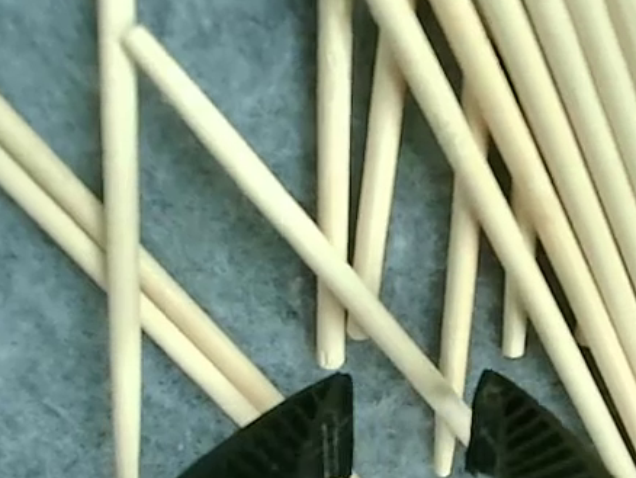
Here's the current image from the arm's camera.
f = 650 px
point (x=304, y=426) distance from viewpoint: 0.108 m.
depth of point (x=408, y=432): 0.142 m.
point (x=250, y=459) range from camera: 0.100 m.
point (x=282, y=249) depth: 0.131 m.
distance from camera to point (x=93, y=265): 0.133 m.
